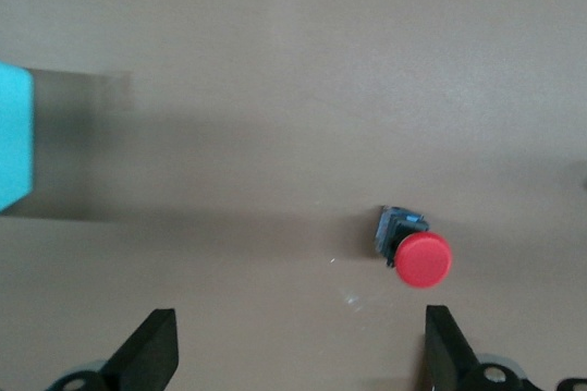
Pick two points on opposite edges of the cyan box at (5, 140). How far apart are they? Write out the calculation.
True size ≈ 9.4 cm
Edges: (5, 64), (5, 207)
Size in pixels = 207 - 64 = 143 px
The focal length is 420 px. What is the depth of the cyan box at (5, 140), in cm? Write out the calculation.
Distance from the camera = focal length * true size / size in pixels = 420 * 9.4 / 143 = 27.6 cm
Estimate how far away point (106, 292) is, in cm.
32.8
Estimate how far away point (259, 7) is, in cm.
31.3
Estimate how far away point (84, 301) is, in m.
0.33
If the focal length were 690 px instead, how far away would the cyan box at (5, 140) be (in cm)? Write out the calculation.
Distance from the camera = focal length * true size / size in pixels = 690 * 9.4 / 143 = 45.4 cm
